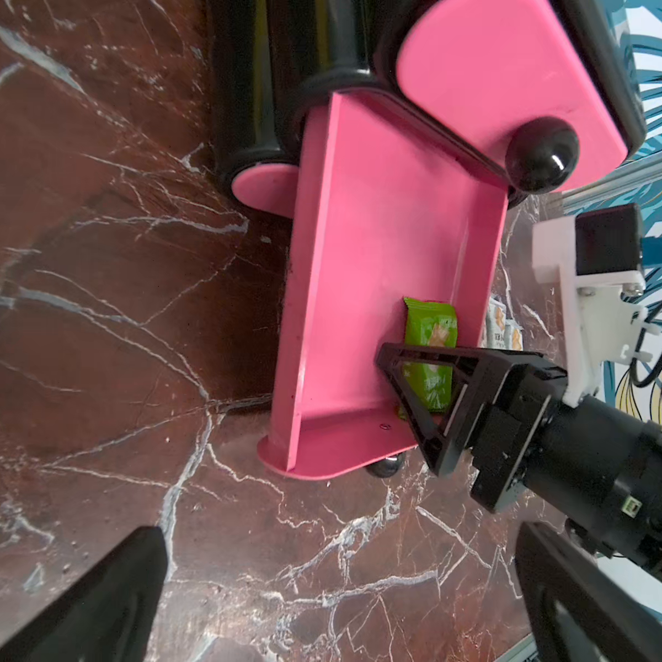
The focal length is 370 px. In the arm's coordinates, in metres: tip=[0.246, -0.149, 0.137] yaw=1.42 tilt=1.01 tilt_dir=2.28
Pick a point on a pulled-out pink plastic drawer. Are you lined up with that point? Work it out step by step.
Pulled-out pink plastic drawer: at (372, 275)
Where the gripper would land if it went straight down: (155, 483)
Error right in the image ≈ 0.094 m
Error up in the image ≈ 0.108 m
Image right, in the arm's axes = (cos(yaw), sin(yaw)) = (cos(1.42), sin(1.42)) = (0.150, 0.989)
Image up, in the arm's axes = (-sin(yaw), cos(yaw)) = (-0.989, 0.150)
Move = error right × image right + error up × image up = 0.094 × (0.150, 0.989) + 0.108 × (-0.989, 0.150) = (-0.093, 0.109) m
Target = tip + move = (0.246, -0.149) + (-0.093, 0.109) = (0.153, -0.040) m
Distance to move = √((-0.093)² + 0.109²) = 0.143 m
Lined up (within 0.02 m)? 0.143 ≥ 0.02, so no
